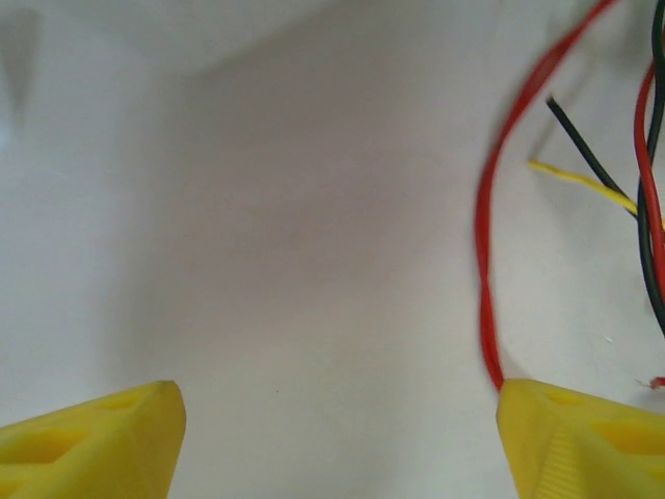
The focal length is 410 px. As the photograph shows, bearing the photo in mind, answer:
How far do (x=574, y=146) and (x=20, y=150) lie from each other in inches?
10.57

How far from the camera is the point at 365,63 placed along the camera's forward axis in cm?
18.8

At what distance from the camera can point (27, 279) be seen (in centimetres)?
20.2

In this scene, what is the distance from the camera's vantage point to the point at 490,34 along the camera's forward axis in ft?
0.59

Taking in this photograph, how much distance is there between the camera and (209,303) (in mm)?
185

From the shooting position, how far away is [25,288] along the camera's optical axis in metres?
0.20

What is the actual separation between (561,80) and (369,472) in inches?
7.21

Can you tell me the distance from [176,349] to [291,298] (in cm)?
5.8

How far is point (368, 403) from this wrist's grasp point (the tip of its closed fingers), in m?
0.08

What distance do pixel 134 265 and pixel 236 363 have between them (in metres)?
0.07

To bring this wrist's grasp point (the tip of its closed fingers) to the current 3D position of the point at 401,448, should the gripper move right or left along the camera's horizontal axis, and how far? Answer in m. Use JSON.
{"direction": "right", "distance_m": 0.026}

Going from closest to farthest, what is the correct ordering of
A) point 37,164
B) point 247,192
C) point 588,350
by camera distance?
1. point 588,350
2. point 247,192
3. point 37,164

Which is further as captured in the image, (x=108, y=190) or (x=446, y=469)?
(x=108, y=190)

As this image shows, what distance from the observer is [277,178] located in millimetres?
188

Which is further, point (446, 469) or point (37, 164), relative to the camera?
point (37, 164)

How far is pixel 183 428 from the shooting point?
96 millimetres

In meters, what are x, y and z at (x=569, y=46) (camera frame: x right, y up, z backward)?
(0.102, 0.088, -0.175)

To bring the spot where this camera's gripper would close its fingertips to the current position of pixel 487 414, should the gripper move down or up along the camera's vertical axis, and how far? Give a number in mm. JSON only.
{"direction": "down", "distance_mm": 31}

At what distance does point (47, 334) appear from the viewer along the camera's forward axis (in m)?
0.20

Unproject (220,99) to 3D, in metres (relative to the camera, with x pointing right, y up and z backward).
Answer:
(-0.055, 0.073, -0.198)

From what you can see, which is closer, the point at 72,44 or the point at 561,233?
the point at 561,233

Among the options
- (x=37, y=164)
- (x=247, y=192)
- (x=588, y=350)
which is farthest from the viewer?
(x=37, y=164)

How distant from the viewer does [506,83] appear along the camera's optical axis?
6.97 inches

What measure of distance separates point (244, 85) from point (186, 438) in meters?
0.16

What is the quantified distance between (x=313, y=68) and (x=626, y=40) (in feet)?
0.44

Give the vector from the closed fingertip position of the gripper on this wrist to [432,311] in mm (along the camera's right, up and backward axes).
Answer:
(40, 9, -76)

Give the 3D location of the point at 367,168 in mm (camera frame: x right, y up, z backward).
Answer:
(15, 35, -182)
